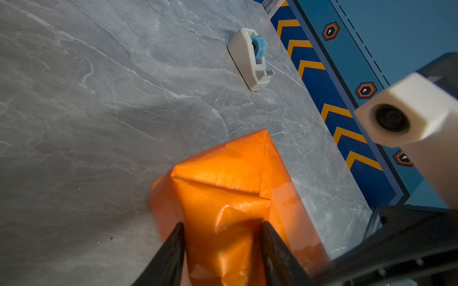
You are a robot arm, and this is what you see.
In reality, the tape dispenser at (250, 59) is 6.7 centimeters wide.
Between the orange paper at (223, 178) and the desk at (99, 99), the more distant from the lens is the desk.
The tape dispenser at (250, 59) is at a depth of 33.1 centimeters.
